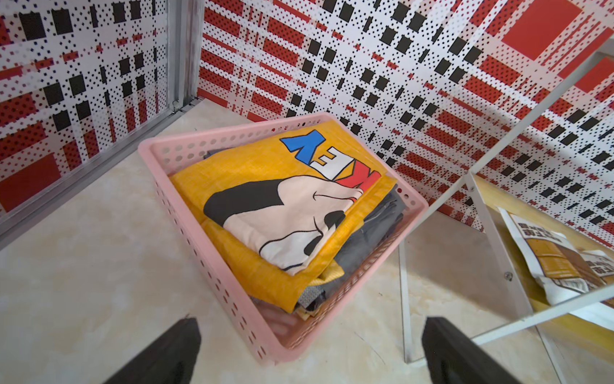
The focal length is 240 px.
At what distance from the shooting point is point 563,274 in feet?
0.675

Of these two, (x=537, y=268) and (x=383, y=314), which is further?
(x=383, y=314)

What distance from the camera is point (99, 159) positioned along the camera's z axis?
1.260 ft

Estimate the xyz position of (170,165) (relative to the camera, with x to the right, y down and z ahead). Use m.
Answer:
(-0.165, -0.029, 0.297)

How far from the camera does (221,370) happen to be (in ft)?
0.754

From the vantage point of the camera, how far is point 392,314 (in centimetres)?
34.0

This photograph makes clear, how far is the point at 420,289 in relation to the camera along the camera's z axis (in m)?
0.388

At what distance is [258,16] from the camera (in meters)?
0.433

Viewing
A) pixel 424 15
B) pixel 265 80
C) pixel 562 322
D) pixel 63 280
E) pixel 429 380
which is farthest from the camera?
pixel 265 80

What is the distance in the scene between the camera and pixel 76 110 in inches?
12.73

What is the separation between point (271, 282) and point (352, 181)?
17.6cm

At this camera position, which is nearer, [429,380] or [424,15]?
[429,380]

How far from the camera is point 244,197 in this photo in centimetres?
28.2

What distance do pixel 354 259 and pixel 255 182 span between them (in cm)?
14.9

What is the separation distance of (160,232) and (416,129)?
1.598 ft

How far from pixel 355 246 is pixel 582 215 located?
62.5 centimetres

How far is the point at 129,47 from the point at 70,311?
1.103 feet

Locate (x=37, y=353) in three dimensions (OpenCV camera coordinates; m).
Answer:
(-0.214, 0.120, 0.196)

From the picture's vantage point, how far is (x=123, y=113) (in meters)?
0.407

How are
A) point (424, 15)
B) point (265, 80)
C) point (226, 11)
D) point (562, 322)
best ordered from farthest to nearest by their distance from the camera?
1. point (265, 80)
2. point (226, 11)
3. point (424, 15)
4. point (562, 322)

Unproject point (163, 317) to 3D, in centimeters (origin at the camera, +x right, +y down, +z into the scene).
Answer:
(-14.1, 11.5, 24.1)

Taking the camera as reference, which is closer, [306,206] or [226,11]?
[306,206]

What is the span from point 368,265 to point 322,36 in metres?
0.372
